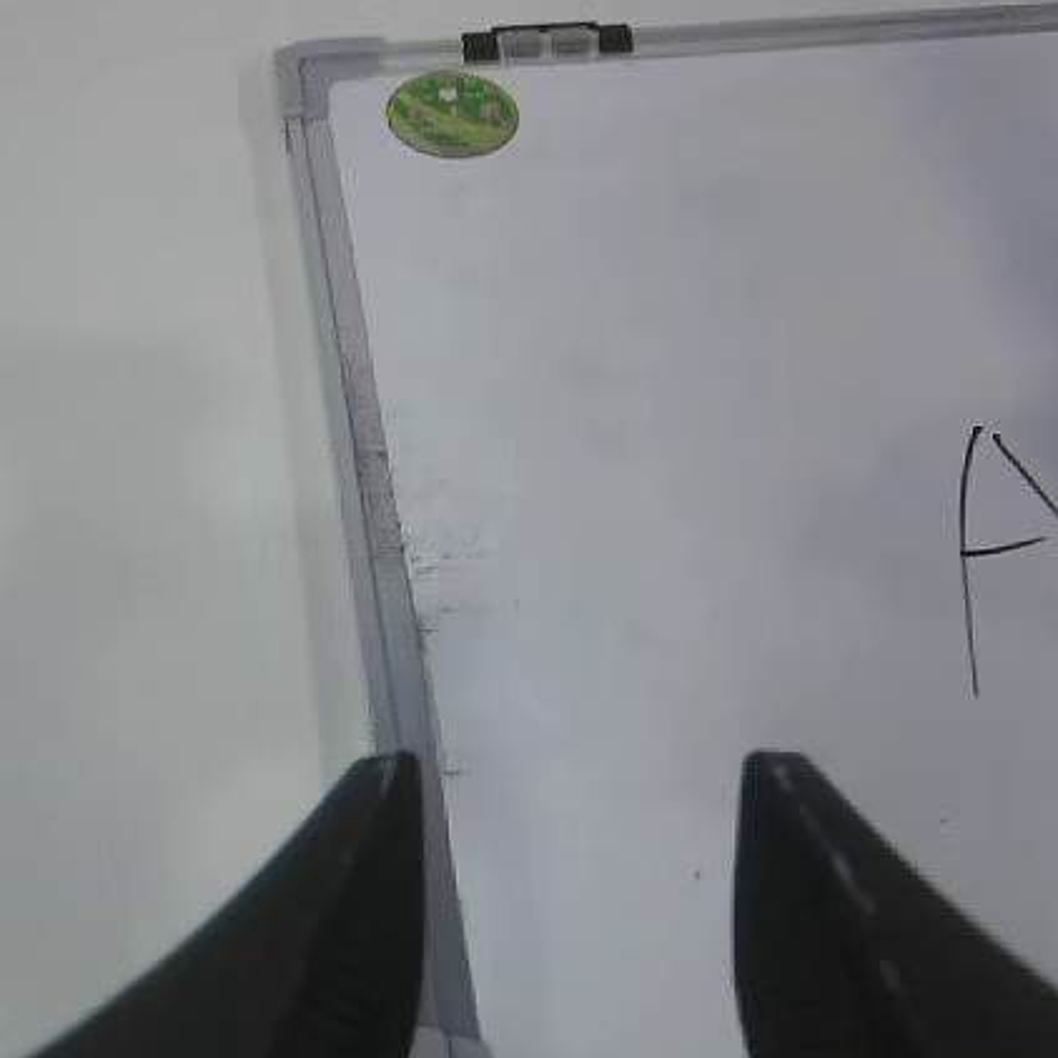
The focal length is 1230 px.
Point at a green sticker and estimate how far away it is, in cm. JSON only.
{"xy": [450, 114], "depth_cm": 51.3}
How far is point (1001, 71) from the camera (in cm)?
56.0
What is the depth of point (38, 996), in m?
0.314
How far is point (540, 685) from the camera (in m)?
0.366
